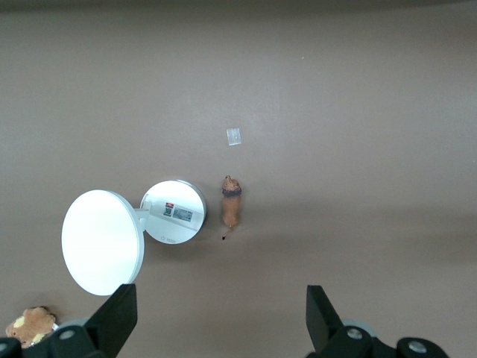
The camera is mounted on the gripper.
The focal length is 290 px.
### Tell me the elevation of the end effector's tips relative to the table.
The drop is 39.2 cm.

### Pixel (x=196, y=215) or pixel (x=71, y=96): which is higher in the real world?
Pixel (x=196, y=215) is higher.

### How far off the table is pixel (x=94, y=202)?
It's 23.5 cm up.

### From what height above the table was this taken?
The camera is at 55.0 cm.

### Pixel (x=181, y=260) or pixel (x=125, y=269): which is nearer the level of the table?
Pixel (x=181, y=260) is lower.

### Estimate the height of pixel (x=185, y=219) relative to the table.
Its height is 2.7 cm.

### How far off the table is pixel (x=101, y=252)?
It's 24.3 cm up.

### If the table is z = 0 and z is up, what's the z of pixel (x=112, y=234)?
Its height is 24.7 cm.

